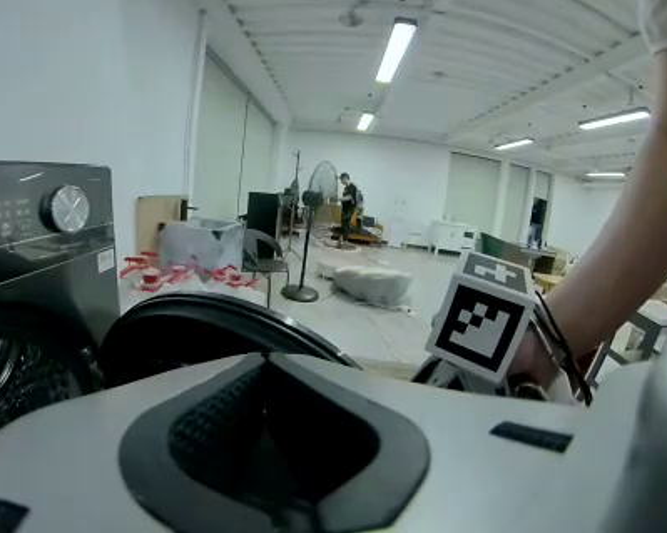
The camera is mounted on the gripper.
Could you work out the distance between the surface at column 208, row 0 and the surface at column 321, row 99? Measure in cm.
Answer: 285.9 cm.
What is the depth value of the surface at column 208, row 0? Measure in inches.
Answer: 48.0 in.
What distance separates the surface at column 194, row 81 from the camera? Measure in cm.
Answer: 148.4 cm.
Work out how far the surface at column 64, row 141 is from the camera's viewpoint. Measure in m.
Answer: 0.617 m.
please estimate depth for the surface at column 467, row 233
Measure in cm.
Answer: 515.2 cm.
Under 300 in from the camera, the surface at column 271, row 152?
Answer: Yes.
